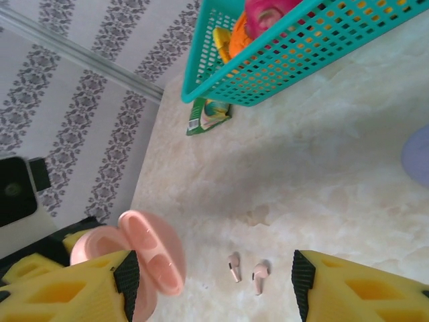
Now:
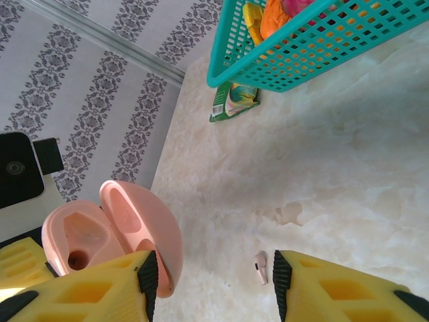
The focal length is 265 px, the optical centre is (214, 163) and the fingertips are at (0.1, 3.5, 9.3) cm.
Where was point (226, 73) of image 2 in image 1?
[198, 90]
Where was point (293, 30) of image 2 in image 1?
[253, 52]
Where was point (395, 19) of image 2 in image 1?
[336, 45]
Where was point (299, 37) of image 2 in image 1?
[259, 59]
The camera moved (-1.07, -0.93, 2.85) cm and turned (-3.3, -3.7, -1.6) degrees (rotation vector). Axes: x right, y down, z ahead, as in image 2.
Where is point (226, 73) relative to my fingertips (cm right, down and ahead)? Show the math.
Match in image 1: (198, 90)
Lens distortion: small
With the camera's turn undone = (198, 90) rotated by (3.3, 3.7, 1.6) degrees = (217, 73)
Disparity in x = 217 - 226 = -9 px, too small to triangulate
Depth ~ 31.1 cm
Right of the camera = (x - centre x) * depth / focal length = (226 - 214) * 31.1 / 265 = 1.4 cm
Down from the camera = (y - centre y) * depth / focal length = (73 - 163) * 31.1 / 265 = -10.6 cm
From the fingertips = (right, down, depth) - fingertips = (1.4, -10.6, 31.1) - (0.1, 3.5, 9.3) = (1.3, -14.1, 21.8) cm
Between the fingers? no
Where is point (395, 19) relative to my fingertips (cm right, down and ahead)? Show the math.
Match in image 1: (336, 45)
Lens distortion: small
With the camera's turn undone = (336, 45) rotated by (3.3, 3.7, 1.6) degrees = (365, 26)
Disparity in x = 365 - 395 = -30 px
Pixels from centre = 365 - 214 = 151 px
Depth = (focal length * move right - pixels from centre * move ahead) / disparity = (265 * (-1.07) - 151 * 2.85) / (-30) = (-283.55 - 430.35) / (-30) = -713.9 / (-30) = 23.8 cm
Right of the camera ~ 16.5 cm
Down from the camera ~ -13.1 cm
From the fingertips = (right, down, depth) - fingertips = (16.5, -13.1, 23.8) - (0.1, 3.5, 9.3) = (16.4, -16.6, 14.5) cm
Between the fingers? no
